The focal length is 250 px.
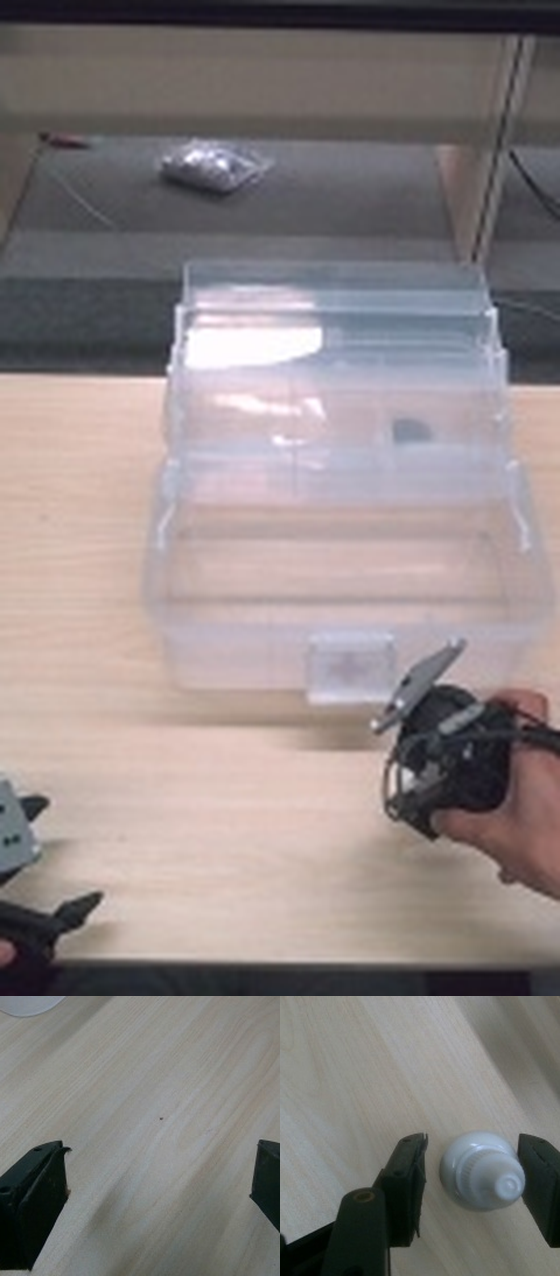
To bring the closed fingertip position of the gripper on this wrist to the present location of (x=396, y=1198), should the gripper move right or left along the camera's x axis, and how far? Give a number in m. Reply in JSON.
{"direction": "left", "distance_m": 0.028}

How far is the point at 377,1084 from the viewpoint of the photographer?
0.472 ft

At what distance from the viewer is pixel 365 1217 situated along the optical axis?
63 mm

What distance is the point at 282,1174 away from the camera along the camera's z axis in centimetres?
14.5

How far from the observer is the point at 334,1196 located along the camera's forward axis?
0.143 meters

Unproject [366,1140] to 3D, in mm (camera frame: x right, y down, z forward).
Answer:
(-29, 2, 143)

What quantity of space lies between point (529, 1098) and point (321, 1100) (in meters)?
0.116

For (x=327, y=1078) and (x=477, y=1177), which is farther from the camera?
(x=327, y=1078)

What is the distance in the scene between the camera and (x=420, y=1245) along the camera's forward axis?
139mm

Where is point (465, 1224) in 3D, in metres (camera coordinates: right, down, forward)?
(0.025, 0.049, 0.139)

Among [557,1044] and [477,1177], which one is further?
[557,1044]

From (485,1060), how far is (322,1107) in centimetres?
9.5

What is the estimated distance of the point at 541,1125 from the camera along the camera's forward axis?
13.8cm

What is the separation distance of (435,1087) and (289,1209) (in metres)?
0.103

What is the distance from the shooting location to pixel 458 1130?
0.461 feet

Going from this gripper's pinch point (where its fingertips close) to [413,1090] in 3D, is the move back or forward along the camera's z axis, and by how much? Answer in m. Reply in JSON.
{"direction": "forward", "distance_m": 0.032}

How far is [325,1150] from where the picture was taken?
14.4 cm

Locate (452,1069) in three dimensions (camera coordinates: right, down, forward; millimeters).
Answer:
(18, -38, 142)

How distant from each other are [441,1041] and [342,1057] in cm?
5.6

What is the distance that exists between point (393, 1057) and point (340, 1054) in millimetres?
30

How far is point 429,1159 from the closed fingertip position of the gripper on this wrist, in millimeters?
34

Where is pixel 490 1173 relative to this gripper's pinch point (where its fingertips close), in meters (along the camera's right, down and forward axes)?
(0.001, 0.005, -0.034)

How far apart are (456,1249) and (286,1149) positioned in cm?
10.8

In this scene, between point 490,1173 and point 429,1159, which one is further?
point 429,1159

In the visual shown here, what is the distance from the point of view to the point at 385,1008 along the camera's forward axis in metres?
0.146
